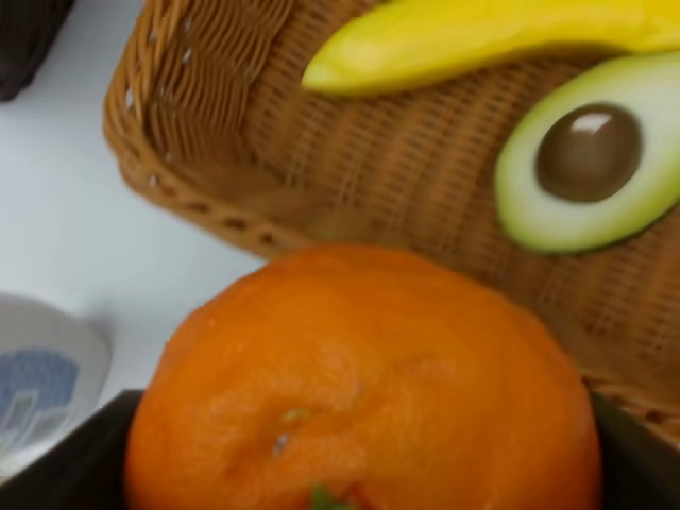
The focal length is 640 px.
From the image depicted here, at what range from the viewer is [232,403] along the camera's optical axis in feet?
0.270

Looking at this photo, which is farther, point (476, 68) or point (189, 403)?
point (476, 68)

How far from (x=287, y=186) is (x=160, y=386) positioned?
18.6cm

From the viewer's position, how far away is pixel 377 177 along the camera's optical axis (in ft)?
0.913

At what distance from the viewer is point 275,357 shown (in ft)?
0.274

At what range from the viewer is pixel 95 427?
0.106 m

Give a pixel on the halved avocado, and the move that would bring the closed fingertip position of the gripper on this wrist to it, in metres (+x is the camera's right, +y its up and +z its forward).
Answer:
[591,174], offset (0.087, 0.061, 0.114)

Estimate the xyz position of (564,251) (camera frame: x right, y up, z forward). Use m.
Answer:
(0.087, 0.003, 0.250)

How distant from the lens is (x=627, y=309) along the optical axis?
0.272 m

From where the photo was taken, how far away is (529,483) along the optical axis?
0.082 meters

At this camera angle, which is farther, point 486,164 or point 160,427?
point 486,164

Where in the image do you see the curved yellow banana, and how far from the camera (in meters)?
(477, 43), 0.250 meters

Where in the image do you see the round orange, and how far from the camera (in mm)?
[362, 383], 81 mm

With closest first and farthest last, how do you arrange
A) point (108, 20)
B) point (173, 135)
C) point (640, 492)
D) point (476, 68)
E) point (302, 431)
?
point (302, 431)
point (640, 492)
point (173, 135)
point (476, 68)
point (108, 20)

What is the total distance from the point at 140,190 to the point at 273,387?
0.500 ft

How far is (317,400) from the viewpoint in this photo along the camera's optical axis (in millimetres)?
82

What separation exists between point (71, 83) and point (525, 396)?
27.1 cm

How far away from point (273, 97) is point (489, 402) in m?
0.223

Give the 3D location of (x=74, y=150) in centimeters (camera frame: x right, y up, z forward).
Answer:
(-11.9, 4.9, 29.0)

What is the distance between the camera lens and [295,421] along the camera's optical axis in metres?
0.082
